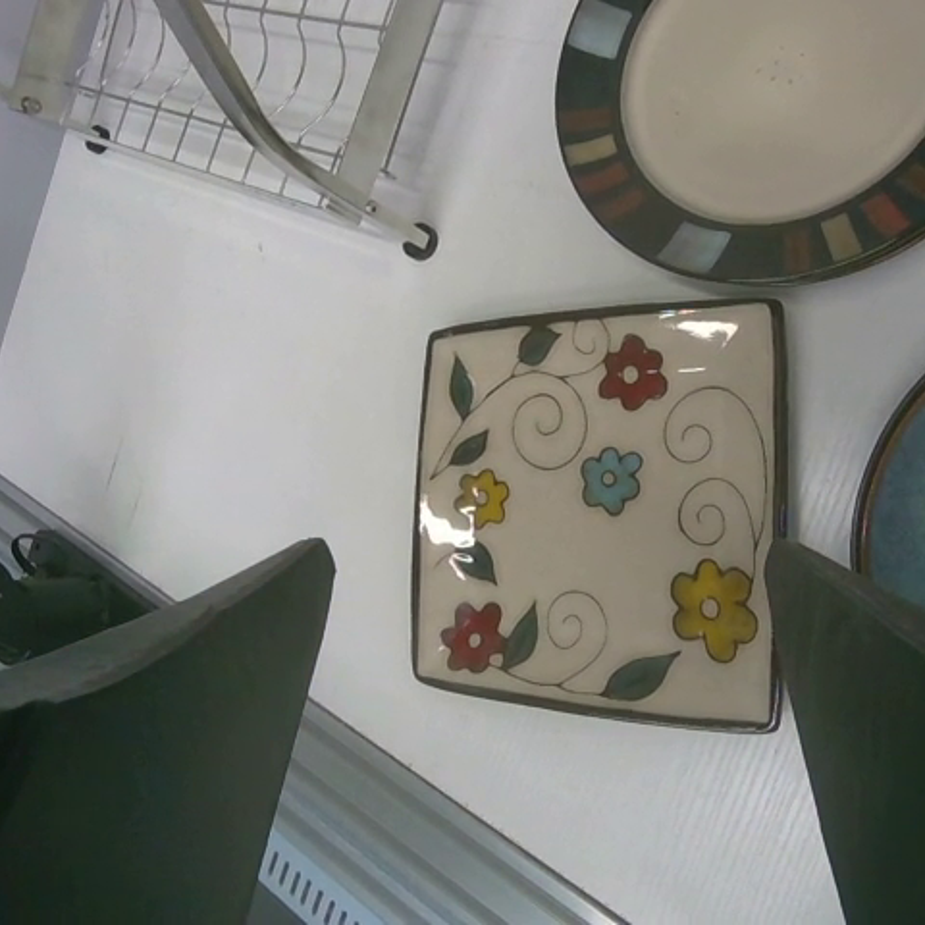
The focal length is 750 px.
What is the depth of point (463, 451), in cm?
44.7
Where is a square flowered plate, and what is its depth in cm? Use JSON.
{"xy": [606, 463], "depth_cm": 40.9}
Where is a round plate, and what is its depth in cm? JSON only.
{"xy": [737, 143], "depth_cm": 36.6}
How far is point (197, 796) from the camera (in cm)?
9.6
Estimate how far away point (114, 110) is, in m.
0.65
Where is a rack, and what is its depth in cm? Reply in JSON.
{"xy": [236, 76], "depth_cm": 33.4}
